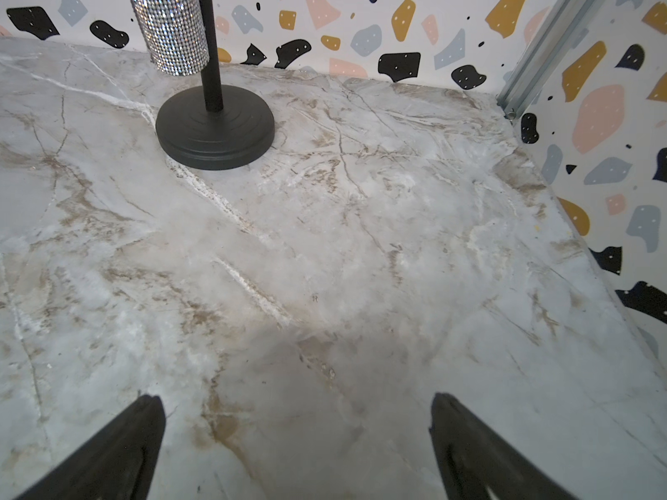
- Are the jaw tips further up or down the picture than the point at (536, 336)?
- down
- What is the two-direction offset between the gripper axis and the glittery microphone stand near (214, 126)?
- 3.1 in to the left, 2.6 in up
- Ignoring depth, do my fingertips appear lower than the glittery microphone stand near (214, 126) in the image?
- yes
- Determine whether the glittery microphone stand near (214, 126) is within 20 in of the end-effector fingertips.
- yes
